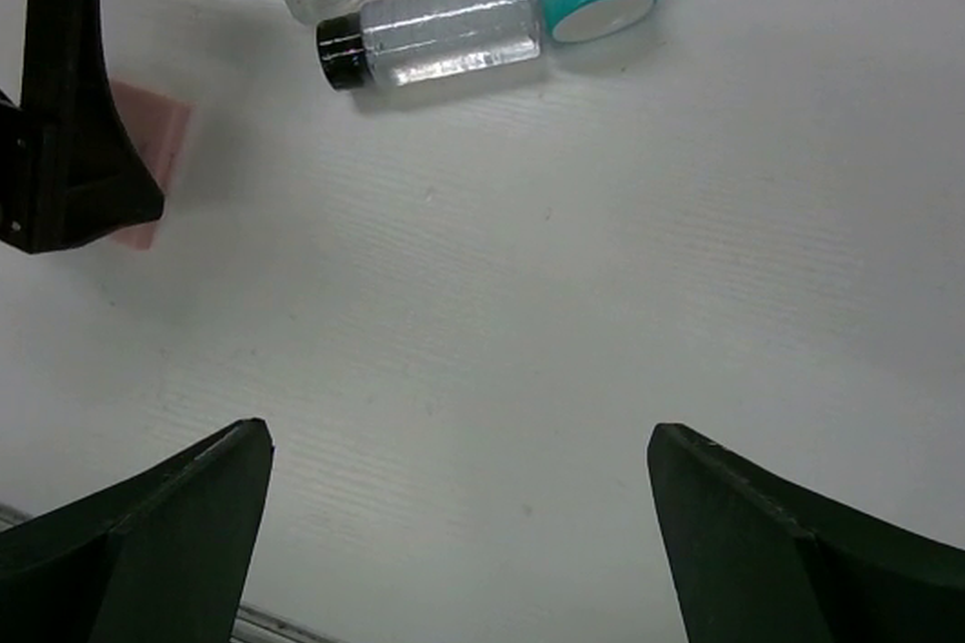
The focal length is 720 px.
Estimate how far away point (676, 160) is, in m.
0.296
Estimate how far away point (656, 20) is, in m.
0.294
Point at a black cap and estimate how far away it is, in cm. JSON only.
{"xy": [344, 53], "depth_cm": 29.0}
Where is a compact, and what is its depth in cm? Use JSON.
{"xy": [157, 122], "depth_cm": 33.9}
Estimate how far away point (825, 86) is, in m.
0.283
